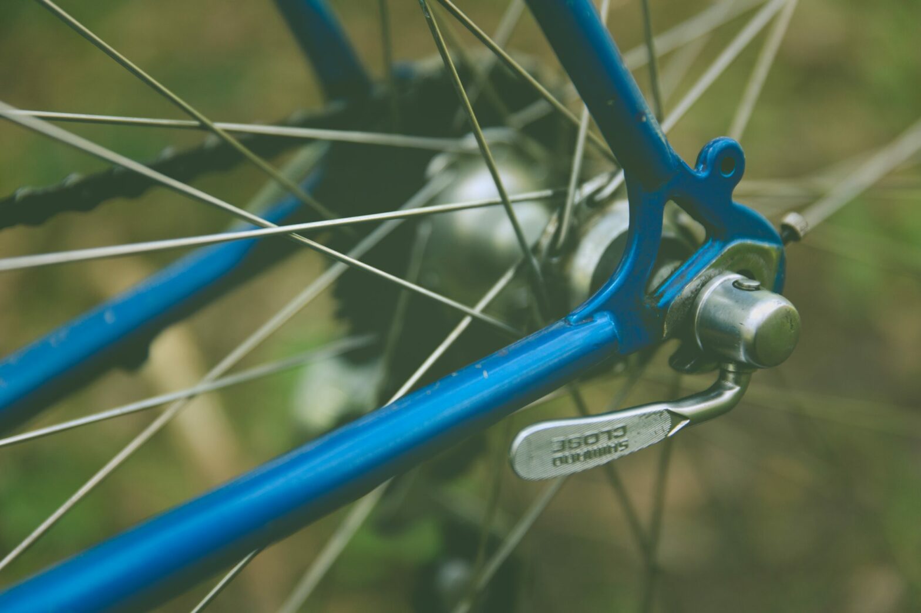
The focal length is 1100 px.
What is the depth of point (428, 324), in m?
0.288
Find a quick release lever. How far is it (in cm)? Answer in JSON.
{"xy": [629, 431], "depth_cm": 21.8}
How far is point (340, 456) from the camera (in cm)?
19.6
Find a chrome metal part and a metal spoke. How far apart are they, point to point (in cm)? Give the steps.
Chrome metal part: pixel (620, 430), depth ≈ 21.8 cm
Metal spoke: pixel (262, 131), depth ≈ 25.5 cm
Difference across the image ≈ 10.2 cm
Depth difference = 25.5 - 21.8 = 3.7 cm
Total distance = √(difference across the image² + depth difference²) = √(10.2² + 3.7²) = 10.9 cm
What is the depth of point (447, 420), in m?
0.204
